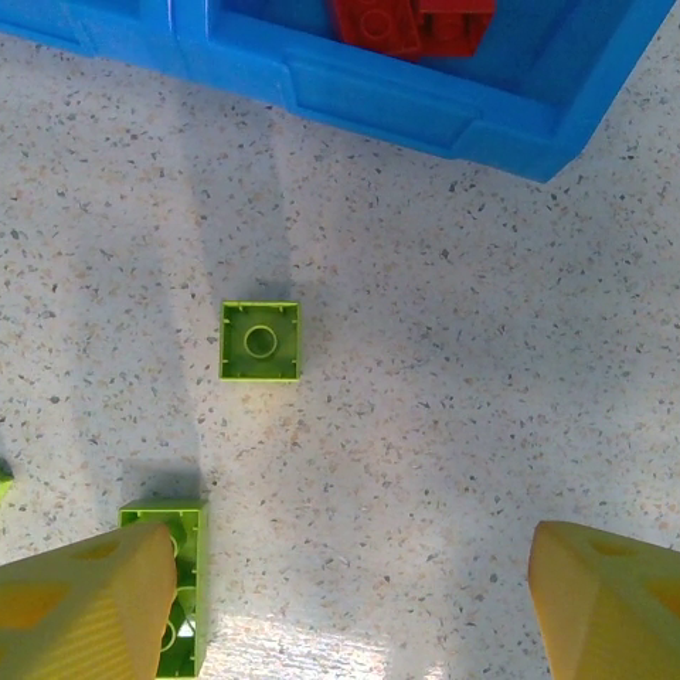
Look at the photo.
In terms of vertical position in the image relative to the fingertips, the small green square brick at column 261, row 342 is further up.
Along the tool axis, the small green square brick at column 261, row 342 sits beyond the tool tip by 13 centimetres.
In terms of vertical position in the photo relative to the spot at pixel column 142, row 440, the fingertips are further down.
